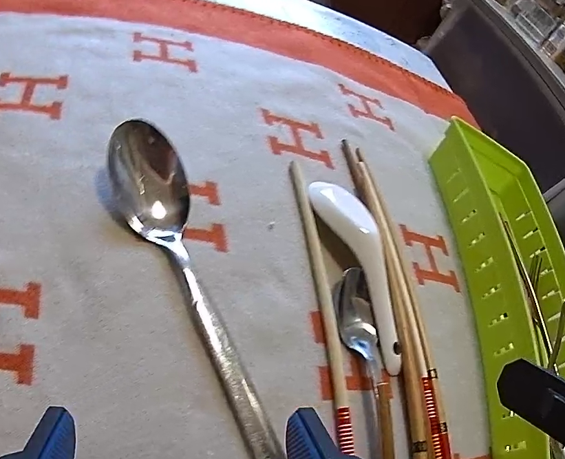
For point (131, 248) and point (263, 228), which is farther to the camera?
point (263, 228)

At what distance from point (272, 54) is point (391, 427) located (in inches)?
11.96

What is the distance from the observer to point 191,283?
7.55 inches

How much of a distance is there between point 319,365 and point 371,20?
1102 millimetres

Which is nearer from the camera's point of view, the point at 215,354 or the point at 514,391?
the point at 514,391

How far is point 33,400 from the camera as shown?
0.437 ft

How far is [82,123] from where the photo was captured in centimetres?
22.2

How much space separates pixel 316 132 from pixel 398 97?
6.33 inches

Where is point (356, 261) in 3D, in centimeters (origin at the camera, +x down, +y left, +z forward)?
(1.8, -4.4, 25.1)

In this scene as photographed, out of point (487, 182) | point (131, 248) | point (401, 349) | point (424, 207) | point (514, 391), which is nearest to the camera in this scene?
point (514, 391)

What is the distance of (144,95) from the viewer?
25.5 cm

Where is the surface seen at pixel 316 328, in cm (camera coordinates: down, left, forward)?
(5.0, -1.8, 21.3)

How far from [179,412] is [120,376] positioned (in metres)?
0.029

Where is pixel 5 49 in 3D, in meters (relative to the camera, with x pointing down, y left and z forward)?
(-0.139, 0.181, 0.234)

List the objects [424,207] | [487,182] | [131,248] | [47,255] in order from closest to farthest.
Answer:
[47,255]
[131,248]
[424,207]
[487,182]

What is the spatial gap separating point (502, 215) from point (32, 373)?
16.30 inches

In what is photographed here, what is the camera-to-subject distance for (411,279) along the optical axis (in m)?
0.263

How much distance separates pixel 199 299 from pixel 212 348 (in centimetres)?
2.4

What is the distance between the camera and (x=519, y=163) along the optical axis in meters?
0.381

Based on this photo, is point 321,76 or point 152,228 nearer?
point 152,228

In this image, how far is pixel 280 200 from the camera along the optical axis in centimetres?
25.1

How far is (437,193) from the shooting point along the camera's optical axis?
13.52 inches

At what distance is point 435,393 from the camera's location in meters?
0.219
